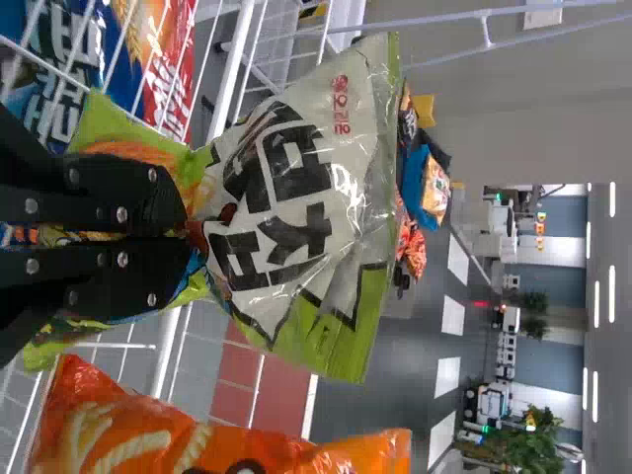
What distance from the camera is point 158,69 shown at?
1.033ft

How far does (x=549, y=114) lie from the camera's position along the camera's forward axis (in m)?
1.421

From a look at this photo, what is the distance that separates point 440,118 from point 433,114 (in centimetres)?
4.4

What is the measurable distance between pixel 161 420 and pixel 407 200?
1.188 meters

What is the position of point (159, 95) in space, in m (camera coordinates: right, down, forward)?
(-0.131, -0.114, 0.316)

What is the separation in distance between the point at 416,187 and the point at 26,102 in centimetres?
115.6

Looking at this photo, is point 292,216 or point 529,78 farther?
point 529,78

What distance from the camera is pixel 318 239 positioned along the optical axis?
0.145 meters

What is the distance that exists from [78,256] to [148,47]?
0.260m

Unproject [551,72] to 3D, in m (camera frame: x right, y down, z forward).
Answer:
(0.770, -0.543, 1.285)

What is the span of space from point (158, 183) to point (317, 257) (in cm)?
6.8

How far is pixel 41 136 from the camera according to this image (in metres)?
0.279

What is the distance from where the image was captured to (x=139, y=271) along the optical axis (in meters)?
0.139

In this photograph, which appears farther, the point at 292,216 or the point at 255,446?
the point at 255,446

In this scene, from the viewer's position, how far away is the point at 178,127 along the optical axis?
0.328 m

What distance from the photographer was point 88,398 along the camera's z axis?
0.775 ft

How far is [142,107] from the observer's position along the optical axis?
307 mm

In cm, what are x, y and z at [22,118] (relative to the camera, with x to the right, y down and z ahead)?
(-21.6, -8.5, 28.0)

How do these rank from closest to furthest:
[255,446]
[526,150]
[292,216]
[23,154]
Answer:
[23,154]
[292,216]
[255,446]
[526,150]

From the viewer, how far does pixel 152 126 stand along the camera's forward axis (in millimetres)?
312

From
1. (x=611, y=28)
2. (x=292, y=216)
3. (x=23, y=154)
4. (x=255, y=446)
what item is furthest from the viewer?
(x=611, y=28)

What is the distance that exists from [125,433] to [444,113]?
1.625 meters

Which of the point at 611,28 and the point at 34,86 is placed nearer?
the point at 34,86
